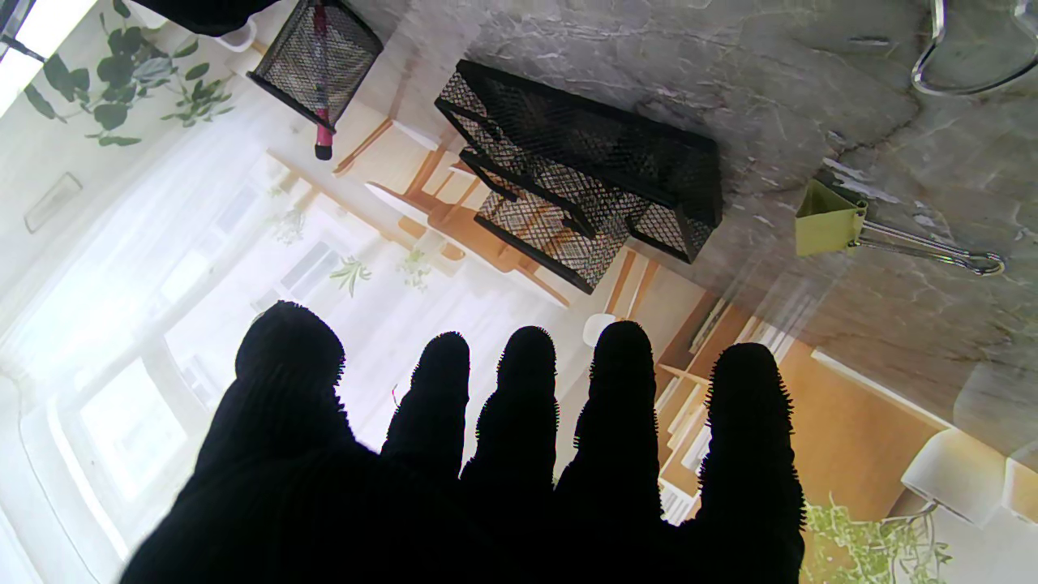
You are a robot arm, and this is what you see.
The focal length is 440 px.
Next: the yellow-green binder clip or the organizer, which is closer to the camera?
The nearer one is the yellow-green binder clip.
width of the organizer? [mm]
Looks like 117 mm.
In the real world, how long is the organizer? [mm]
I'd guess 186 mm.
